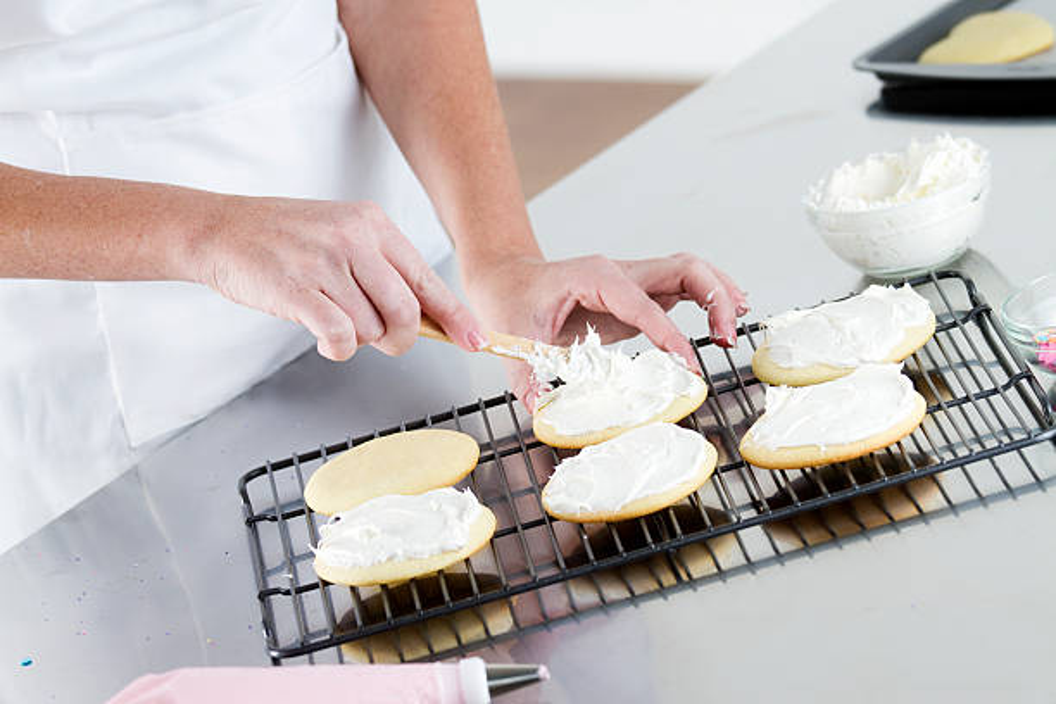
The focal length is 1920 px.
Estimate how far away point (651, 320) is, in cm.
108.4
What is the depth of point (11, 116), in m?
1.15
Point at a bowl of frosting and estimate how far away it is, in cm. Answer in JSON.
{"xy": [903, 206], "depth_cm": 111.5}
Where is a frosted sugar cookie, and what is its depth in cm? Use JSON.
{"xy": [402, 537], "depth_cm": 94.4}
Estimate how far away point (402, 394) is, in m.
1.17
